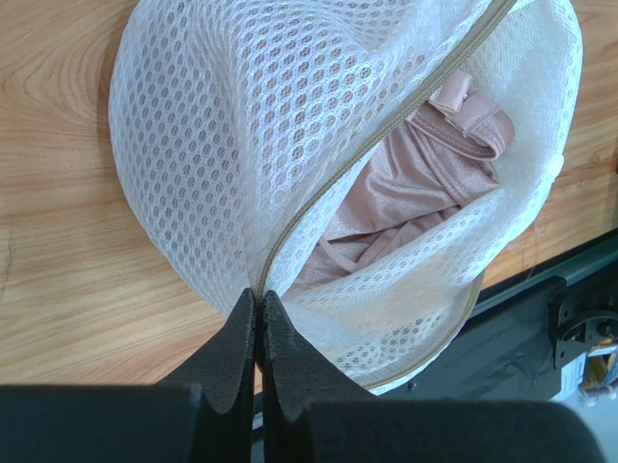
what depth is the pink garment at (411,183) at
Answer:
216 millimeters
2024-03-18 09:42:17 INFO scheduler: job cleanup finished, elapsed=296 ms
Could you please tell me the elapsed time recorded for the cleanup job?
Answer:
296 ms
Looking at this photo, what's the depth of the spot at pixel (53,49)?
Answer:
163 millimeters
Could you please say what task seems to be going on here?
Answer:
Opening or closing a laundry bag
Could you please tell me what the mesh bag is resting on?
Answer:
The mesh bag is resting mostly on a wooden surface.
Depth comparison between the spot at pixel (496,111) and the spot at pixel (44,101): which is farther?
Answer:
the spot at pixel (496,111)
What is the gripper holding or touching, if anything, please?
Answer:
The zippered edge of a white mesh bag
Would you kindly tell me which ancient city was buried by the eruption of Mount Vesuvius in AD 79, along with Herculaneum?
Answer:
Pompeii
